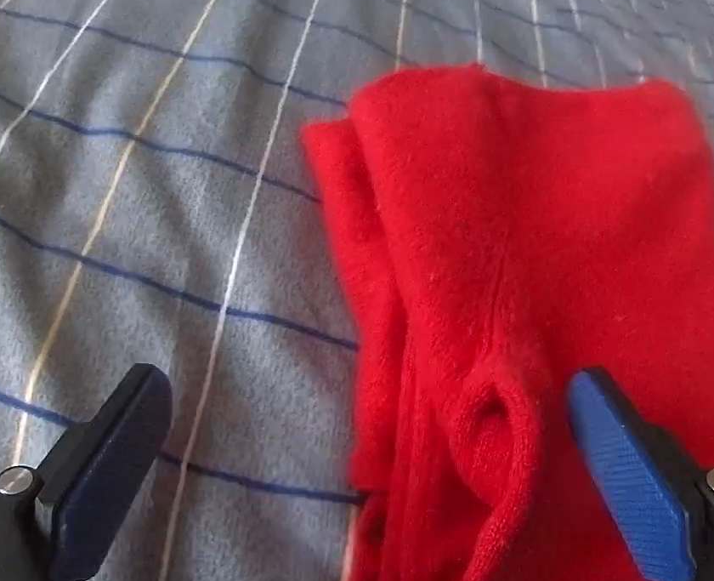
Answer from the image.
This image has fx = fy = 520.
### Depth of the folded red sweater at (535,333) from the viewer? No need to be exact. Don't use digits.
fourteen centimetres

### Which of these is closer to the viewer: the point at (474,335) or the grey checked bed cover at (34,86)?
the point at (474,335)

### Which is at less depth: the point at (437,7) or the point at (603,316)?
the point at (603,316)

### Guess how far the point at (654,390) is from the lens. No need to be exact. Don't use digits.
fifteen centimetres

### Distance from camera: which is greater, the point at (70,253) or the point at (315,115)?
the point at (315,115)

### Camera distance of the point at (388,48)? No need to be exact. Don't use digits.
twenty-four centimetres

